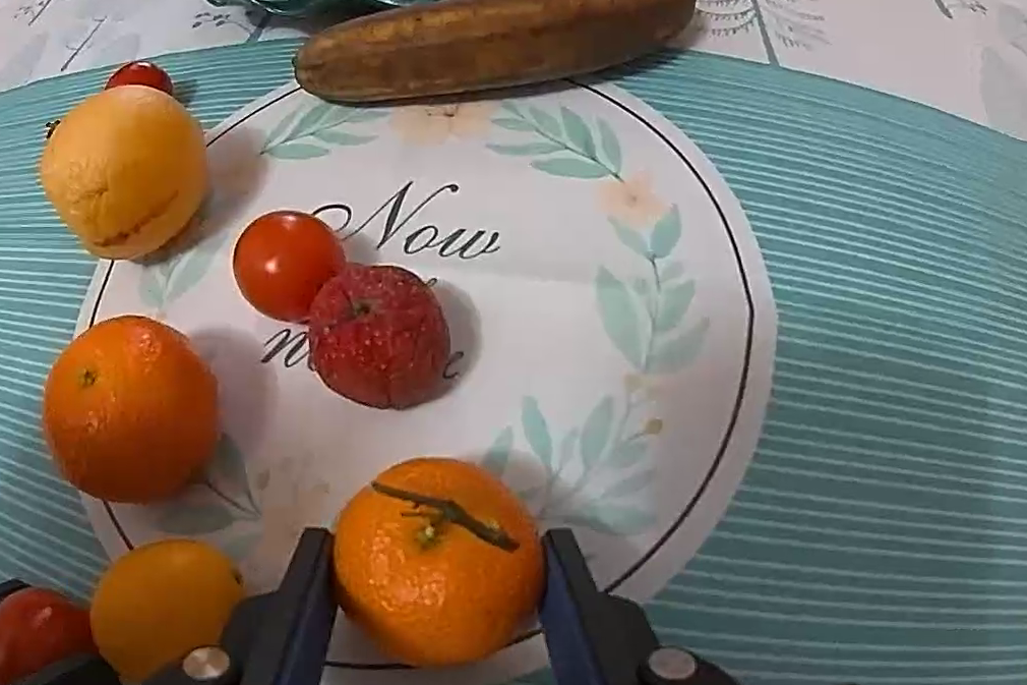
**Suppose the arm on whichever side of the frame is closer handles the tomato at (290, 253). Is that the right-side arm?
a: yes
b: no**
b

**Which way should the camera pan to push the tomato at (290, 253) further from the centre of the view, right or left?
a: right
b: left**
a

